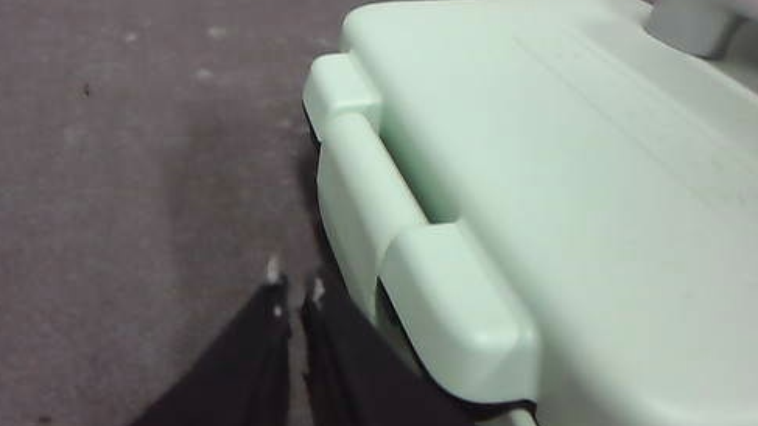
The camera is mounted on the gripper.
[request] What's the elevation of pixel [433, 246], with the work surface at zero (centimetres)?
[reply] 7.8
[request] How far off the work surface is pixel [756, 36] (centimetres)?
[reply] 10.4
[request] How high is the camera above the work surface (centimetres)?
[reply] 21.4
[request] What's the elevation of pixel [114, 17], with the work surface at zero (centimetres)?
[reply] 0.0
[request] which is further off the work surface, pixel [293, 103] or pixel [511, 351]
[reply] pixel [511, 351]
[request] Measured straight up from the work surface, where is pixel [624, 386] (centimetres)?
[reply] 8.5
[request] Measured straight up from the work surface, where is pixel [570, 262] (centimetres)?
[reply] 8.7
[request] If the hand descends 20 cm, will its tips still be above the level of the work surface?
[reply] No
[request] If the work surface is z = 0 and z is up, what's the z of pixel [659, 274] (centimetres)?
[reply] 8.8
